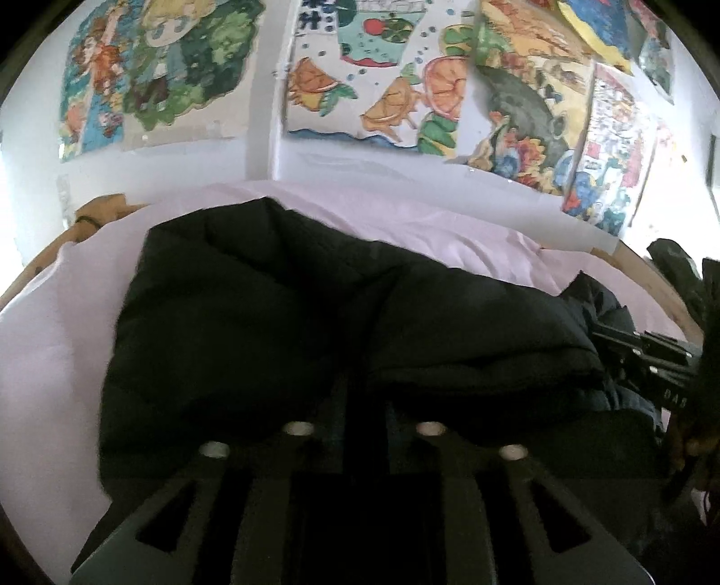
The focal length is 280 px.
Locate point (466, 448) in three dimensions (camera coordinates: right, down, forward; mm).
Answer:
(31, 42, 67)

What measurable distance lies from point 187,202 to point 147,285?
165 mm

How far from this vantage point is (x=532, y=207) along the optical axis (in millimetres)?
427

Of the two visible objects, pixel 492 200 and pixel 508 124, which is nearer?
pixel 508 124

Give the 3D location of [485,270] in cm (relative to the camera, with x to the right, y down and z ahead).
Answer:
(15.0, -4.0, 30.3)

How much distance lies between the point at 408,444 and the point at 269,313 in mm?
96

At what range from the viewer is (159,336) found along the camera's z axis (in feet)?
0.345

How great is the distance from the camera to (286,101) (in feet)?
0.984

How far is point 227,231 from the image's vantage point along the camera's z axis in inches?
6.20

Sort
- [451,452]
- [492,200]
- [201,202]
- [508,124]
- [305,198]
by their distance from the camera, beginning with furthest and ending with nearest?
[492,200], [508,124], [305,198], [201,202], [451,452]

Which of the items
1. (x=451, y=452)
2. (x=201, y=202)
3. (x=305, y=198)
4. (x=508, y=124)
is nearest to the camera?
(x=451, y=452)

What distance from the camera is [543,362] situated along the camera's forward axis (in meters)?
0.115

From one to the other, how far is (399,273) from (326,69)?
338 mm

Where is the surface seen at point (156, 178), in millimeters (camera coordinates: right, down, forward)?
(-361, -219, 344)

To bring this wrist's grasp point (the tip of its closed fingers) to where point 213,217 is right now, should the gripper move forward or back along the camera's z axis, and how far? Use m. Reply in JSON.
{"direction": "forward", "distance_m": 0.030}

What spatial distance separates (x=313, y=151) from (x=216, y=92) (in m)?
0.190

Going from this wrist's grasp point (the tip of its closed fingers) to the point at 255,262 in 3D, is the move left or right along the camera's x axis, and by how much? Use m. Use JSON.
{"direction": "left", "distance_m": 0.064}

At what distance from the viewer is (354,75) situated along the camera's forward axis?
28.4cm

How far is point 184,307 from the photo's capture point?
0.118 metres

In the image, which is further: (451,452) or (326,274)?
(326,274)

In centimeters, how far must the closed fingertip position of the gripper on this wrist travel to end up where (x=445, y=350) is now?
4.2

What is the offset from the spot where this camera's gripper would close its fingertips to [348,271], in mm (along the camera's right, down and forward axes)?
(-7, -53, 26)

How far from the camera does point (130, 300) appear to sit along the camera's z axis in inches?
4.45

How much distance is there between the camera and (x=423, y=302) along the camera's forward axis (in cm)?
13.8

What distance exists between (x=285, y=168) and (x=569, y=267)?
1.625 ft

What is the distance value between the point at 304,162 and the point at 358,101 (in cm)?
12.5

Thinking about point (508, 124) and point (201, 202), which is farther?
point (508, 124)
